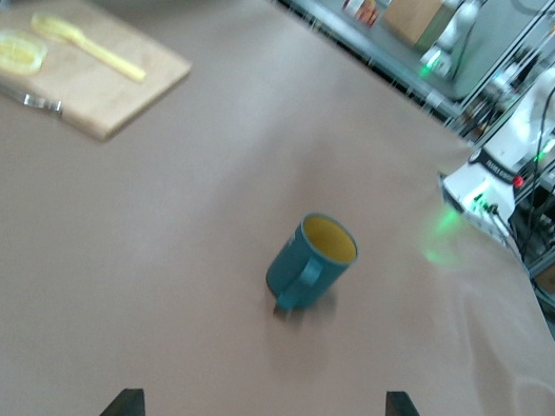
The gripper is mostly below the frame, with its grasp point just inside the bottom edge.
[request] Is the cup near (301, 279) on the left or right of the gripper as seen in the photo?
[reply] Right, as far as I can tell.
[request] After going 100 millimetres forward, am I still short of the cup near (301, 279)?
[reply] yep
